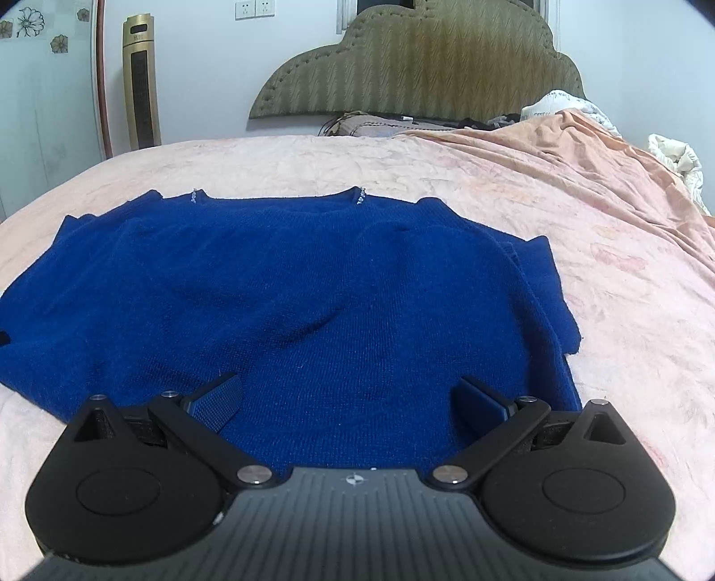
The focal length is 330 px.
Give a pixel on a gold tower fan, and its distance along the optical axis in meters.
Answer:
(141, 81), 0.862 meters

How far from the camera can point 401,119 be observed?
130.1 centimetres

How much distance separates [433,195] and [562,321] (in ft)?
0.788

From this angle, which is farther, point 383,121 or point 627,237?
point 383,121

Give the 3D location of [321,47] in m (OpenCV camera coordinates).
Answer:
(-0.142, -1.093, 1.126)

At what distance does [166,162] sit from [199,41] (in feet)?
3.412

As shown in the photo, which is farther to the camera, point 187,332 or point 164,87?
point 164,87

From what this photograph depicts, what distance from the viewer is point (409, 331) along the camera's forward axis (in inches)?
6.75

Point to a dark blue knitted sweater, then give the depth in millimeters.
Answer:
(313, 304), 183 millimeters

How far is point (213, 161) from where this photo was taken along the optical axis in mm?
487

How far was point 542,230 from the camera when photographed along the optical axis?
304 millimetres

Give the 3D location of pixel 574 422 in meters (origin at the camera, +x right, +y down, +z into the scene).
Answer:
(0.063, 0.035, 0.075)

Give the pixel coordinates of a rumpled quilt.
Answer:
(675, 157)

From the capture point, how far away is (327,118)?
133.6 cm

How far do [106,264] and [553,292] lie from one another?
1.059 feet

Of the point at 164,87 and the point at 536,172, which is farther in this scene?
the point at 164,87

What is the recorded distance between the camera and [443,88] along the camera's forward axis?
1.293m

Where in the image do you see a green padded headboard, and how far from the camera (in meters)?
(416, 63), 1.203 meters

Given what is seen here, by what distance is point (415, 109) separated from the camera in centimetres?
134.3

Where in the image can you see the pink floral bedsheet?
[603, 250]

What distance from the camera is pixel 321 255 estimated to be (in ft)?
0.709

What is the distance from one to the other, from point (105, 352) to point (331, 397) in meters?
0.131
